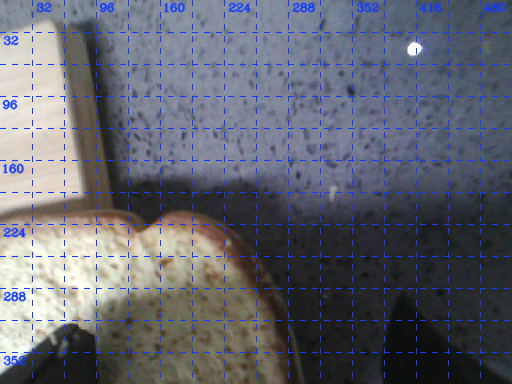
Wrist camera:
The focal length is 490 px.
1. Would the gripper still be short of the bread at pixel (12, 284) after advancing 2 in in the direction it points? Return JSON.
{"estimate": false}
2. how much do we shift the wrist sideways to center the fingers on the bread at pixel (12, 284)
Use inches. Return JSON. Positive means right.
{"right_in": -2.3}
